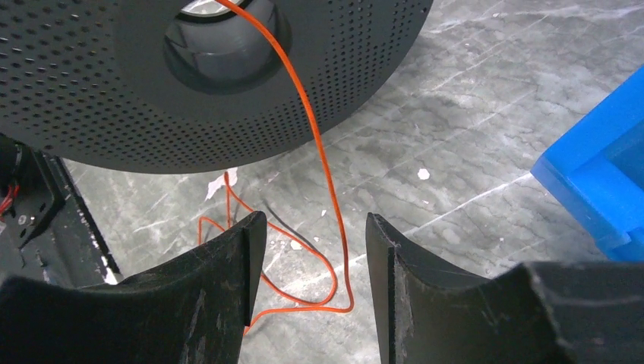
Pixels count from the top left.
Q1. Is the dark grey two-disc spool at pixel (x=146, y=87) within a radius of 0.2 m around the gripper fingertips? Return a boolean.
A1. True

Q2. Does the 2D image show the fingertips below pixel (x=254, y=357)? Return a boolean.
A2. False

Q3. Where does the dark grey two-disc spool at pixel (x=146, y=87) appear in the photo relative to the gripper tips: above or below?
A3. Above

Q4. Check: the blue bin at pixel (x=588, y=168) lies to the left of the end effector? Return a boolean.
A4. False

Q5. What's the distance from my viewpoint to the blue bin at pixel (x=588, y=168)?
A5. Approx. 0.121 m

